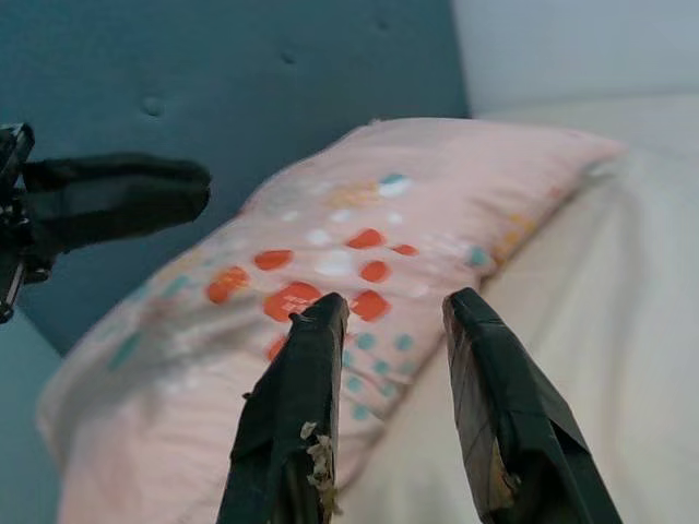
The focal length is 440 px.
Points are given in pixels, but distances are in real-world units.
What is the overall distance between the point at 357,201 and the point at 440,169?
0.301 ft

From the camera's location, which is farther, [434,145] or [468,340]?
[434,145]

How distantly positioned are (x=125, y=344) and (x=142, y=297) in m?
0.083

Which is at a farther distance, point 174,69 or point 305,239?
point 174,69

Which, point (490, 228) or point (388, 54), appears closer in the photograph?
point (490, 228)

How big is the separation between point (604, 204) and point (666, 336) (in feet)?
0.710

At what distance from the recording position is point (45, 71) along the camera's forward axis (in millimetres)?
448

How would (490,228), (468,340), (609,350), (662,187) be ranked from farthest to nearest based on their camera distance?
(662,187), (490,228), (609,350), (468,340)

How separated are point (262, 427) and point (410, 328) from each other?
283mm

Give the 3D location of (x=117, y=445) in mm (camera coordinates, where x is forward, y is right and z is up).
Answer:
(280, -149, -121)

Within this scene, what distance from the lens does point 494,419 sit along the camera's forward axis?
0.222 feet

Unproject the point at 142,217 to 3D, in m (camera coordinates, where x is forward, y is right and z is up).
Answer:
(0.187, -0.089, 0.016)

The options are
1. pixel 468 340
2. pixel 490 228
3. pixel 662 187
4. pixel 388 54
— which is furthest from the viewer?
pixel 388 54

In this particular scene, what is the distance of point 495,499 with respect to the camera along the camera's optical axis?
0.069 meters

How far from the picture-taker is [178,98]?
1.782 feet

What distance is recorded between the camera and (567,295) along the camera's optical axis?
0.414 m

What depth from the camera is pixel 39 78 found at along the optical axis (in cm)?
44.5

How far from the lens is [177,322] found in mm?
332

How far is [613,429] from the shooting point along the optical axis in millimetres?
292

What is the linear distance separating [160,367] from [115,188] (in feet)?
0.546

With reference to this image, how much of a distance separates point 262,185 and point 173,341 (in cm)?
34.8

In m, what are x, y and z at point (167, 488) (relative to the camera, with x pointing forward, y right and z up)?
(0.256, -0.107, -0.136)

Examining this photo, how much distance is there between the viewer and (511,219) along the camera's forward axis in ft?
1.453
